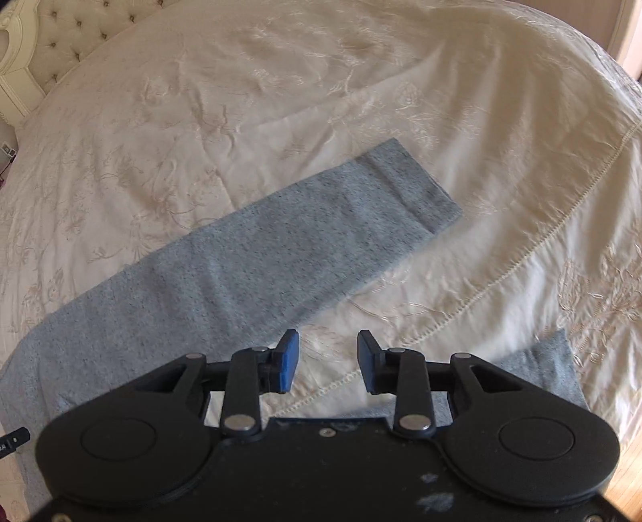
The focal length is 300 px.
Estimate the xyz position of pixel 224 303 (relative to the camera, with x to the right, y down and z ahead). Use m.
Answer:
(-0.105, 0.032, 0.285)

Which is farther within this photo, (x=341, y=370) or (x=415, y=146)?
(x=415, y=146)

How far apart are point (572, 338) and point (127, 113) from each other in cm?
84.3

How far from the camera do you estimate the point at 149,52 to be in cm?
61.9

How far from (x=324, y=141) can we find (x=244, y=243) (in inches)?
6.67

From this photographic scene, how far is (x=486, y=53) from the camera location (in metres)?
0.347

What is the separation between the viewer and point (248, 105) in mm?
411

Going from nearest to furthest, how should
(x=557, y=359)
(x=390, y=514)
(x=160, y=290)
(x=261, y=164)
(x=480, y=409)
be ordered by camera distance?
(x=390, y=514) < (x=480, y=409) < (x=557, y=359) < (x=160, y=290) < (x=261, y=164)

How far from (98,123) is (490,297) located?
838 millimetres

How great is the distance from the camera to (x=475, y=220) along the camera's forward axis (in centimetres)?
29.4

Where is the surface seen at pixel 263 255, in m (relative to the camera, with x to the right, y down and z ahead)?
(-0.068, -0.016, 0.303)

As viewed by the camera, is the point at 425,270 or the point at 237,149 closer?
the point at 425,270

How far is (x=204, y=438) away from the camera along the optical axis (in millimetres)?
50

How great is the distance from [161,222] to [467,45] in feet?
1.852

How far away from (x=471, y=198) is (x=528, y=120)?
16.7 centimetres

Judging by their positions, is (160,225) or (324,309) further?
(160,225)

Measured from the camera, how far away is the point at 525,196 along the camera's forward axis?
0.292m

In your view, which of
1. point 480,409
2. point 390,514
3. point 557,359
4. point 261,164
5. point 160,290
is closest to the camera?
point 390,514

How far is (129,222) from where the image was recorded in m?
0.344

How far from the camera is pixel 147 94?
494 mm

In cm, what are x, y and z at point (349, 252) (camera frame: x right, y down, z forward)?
(2.0, -1.9, 29.6)

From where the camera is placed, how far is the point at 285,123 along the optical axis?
0.383m

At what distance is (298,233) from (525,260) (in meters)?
0.242
